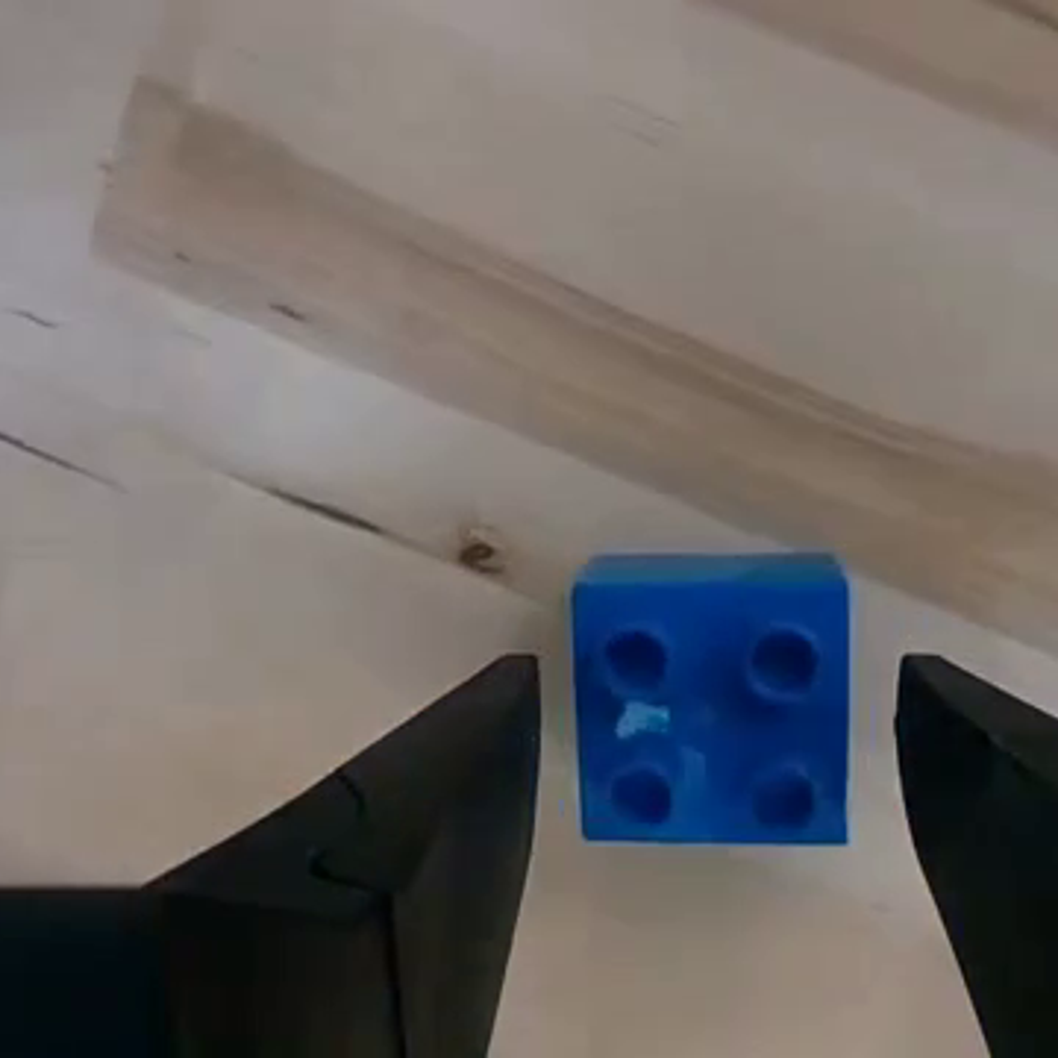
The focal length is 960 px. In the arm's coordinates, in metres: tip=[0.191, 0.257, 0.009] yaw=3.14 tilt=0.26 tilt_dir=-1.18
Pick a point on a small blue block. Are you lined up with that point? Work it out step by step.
Small blue block: pixel (709, 633)
Spot straight below the gripper: (728, 703)
Gap right in the picture ≈ -0.002 m
Gap up in the picture ≈ 0.009 m
Picture right, in the arm's axes = (cos(yaw), sin(yaw)) = (cos(3.14), sin(3.14)) = (-1.000, 0.002)
Picture up, in the arm's axes = (-sin(yaw), cos(yaw)) = (-0.002, -1.000)
Move = gap right × picture right + gap up × picture up = -0.002 × (-1.000, 0.002) + 0.009 × (-0.002, -1.000) = (0.002, -0.009) m
Target = tip + move = (0.191, 0.257) + (0.002, -0.009) = (0.193, 0.248) m
Length of the move = √(0.002² + (-0.009)²) = 0.009 m
Lined up (within 0.02 m)? 0.009 < 0.02, so yes
